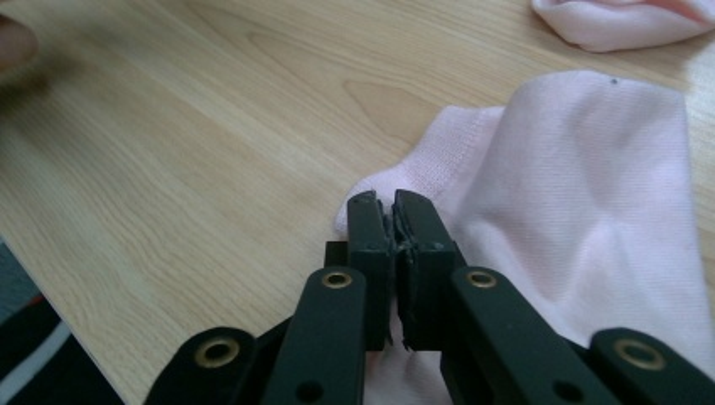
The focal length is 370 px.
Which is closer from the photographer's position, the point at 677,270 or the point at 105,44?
the point at 677,270

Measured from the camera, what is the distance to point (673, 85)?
0.138m

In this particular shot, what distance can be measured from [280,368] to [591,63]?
16.4cm

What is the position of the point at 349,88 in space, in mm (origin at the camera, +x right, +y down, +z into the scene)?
(-3, -47, 150)

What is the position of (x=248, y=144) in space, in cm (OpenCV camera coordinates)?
(-4.1, -2.2, 14.0)

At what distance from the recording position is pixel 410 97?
0.476ft

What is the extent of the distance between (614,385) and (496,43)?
0.144 meters

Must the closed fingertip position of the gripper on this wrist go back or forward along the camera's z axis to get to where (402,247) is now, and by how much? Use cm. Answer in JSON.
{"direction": "back", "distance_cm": 3.0}

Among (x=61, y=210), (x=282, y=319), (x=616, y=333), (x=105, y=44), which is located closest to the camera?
(x=616, y=333)

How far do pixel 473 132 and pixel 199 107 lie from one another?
0.360 feet

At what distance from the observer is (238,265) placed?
0.115 meters

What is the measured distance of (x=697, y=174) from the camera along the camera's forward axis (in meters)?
0.118

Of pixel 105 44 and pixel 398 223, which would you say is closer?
pixel 398 223

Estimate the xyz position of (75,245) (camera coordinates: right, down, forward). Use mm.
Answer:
(-95, 15, 123)

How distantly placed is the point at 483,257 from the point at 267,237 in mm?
67

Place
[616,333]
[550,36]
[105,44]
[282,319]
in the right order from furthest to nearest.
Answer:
[105,44] > [550,36] > [282,319] > [616,333]

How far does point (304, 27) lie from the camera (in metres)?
0.174

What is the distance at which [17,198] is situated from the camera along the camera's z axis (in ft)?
0.444

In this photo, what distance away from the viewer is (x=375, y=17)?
6.82 inches

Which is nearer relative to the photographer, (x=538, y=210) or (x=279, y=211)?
(x=538, y=210)

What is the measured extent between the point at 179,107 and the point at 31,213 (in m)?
0.065

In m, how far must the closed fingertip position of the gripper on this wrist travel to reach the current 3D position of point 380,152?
0.032

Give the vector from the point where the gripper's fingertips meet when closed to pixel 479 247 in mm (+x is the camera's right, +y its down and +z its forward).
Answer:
(22, 5, -20)

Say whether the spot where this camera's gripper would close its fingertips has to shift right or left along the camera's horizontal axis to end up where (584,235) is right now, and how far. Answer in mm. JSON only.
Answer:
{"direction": "right", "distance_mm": 47}

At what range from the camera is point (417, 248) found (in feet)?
0.246

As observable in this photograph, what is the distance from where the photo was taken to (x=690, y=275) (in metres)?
0.085

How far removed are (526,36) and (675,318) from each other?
0.125 m
